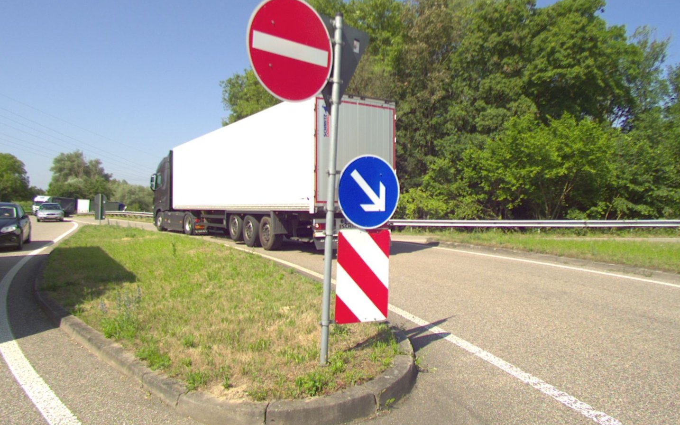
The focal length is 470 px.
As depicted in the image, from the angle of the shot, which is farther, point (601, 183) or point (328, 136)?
point (601, 183)

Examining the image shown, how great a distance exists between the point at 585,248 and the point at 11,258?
15460 millimetres

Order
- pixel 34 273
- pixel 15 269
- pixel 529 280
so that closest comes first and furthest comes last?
pixel 529 280
pixel 34 273
pixel 15 269

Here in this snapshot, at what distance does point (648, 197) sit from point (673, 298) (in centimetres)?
2364

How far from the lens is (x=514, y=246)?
13098 millimetres

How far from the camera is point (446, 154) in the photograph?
34.7 meters

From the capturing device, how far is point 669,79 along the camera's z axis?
3672 centimetres

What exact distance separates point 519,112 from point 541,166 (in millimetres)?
5785

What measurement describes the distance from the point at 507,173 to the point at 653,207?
8.49 meters

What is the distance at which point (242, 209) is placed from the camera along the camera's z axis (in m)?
15.2

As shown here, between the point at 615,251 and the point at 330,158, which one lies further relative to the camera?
the point at 615,251

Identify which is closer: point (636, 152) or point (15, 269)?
point (15, 269)

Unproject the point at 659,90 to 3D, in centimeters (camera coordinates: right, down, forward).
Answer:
(2912, -1082, 4323)

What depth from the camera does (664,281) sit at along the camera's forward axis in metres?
8.55

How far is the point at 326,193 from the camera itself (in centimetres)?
1073

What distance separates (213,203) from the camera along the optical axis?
17.6m

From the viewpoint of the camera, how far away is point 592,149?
87.2 ft

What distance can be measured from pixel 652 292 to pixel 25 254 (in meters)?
15.3

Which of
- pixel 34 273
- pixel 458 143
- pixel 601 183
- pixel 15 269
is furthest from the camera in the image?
pixel 458 143

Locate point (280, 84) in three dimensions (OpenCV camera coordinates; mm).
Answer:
(-441, -917, 3448)

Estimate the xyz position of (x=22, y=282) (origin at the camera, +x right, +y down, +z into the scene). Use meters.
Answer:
(-5.90, 1.26, 8.74)

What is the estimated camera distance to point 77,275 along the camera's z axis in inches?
346

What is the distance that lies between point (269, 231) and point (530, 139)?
1830 centimetres
